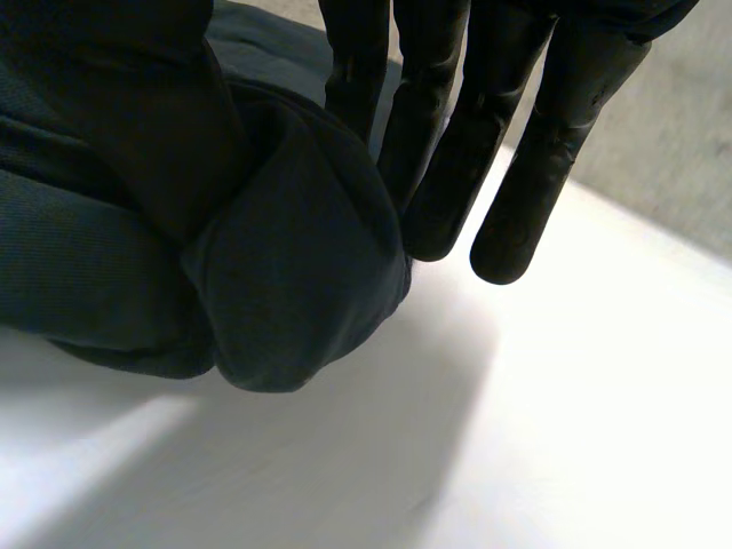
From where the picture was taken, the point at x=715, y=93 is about 488 millimeters away.
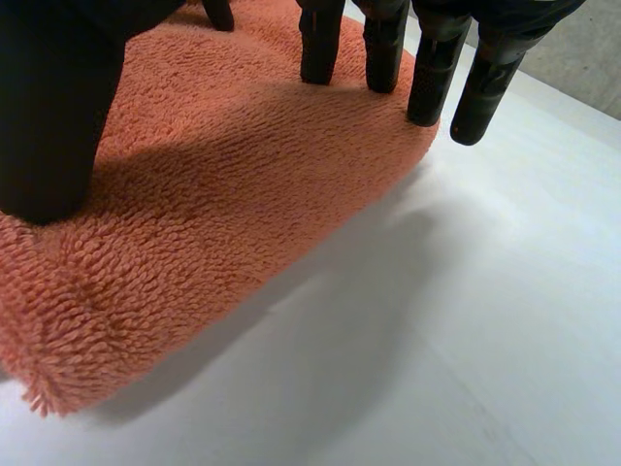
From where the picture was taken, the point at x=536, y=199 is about 242 millimeters away.
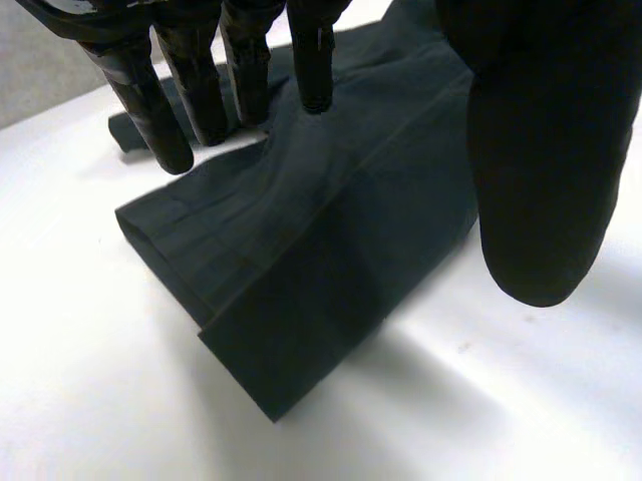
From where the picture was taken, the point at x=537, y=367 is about 187 millimeters away.
